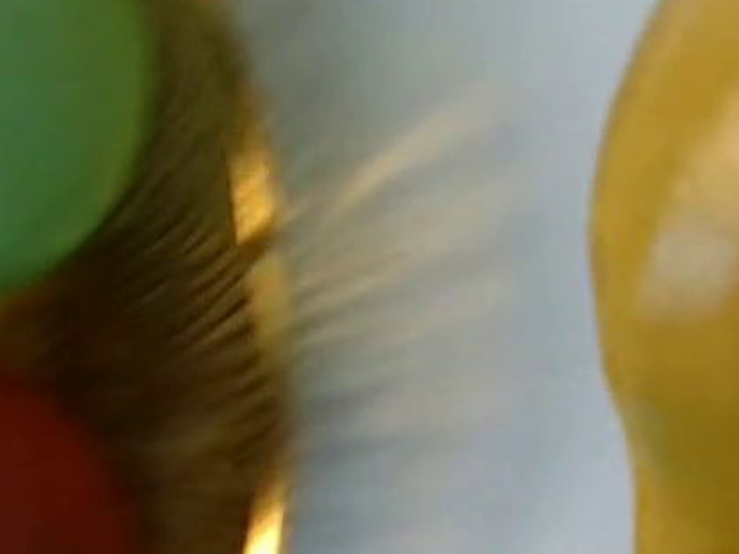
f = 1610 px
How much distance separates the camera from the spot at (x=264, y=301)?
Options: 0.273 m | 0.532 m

0.273 m

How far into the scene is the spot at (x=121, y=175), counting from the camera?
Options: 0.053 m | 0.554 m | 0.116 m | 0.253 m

0.253 m

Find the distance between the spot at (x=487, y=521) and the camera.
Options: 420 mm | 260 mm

260 mm

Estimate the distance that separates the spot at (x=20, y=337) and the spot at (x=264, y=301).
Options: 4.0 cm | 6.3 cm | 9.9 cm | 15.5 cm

4.0 cm

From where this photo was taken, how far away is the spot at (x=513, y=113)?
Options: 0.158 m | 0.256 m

0.256 m

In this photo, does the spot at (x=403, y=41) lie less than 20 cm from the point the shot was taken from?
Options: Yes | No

No

